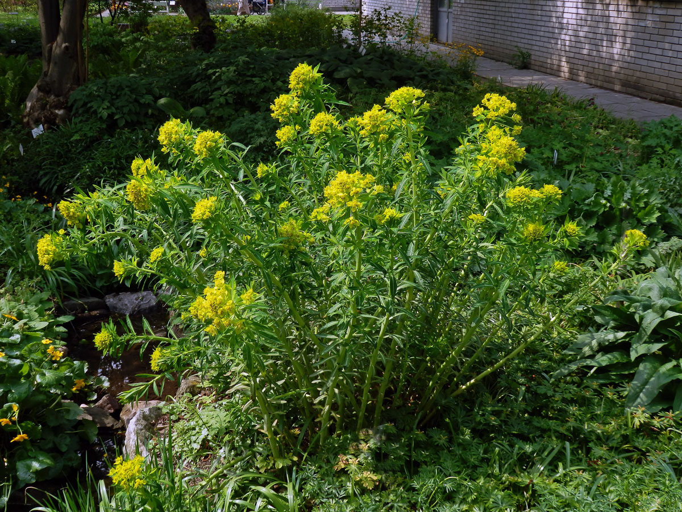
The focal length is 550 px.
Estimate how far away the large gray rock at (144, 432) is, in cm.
307.2
